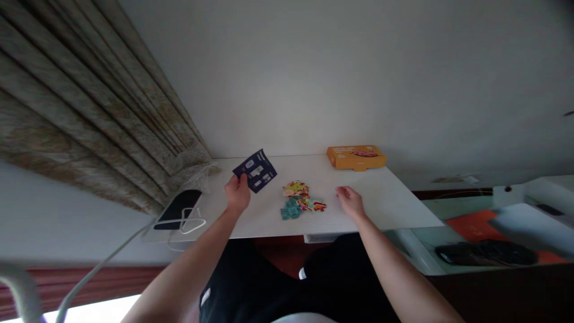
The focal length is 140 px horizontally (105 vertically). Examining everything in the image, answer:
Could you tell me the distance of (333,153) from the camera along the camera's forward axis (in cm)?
64.6

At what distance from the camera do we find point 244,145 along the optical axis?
643mm

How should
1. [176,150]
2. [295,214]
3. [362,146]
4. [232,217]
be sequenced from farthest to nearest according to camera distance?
[362,146] > [176,150] > [295,214] > [232,217]

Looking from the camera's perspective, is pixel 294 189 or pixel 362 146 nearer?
pixel 294 189

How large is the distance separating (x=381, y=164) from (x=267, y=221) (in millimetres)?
579

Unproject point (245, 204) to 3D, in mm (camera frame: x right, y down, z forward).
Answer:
(-104, 151, 375)

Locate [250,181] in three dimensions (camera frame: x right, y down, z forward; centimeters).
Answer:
(-10.9, 7.9, 44.0)

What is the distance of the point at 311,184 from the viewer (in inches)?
21.69

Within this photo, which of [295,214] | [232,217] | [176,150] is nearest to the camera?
[232,217]

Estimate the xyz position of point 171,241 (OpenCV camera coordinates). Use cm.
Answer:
(-31.8, 29.6, 39.3)

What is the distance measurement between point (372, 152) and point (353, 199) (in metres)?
0.357

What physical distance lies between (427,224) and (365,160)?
1.104 feet

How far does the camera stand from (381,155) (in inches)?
24.96

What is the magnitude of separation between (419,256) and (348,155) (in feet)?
2.064

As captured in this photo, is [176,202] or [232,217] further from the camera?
[176,202]

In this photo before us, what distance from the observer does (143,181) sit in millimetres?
395

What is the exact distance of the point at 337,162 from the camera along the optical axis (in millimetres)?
608

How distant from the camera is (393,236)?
2.166 ft

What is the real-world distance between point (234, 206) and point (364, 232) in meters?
0.353

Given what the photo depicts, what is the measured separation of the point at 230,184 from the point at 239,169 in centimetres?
5.7

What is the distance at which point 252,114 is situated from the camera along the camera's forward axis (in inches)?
24.22

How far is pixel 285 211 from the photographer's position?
45.5cm
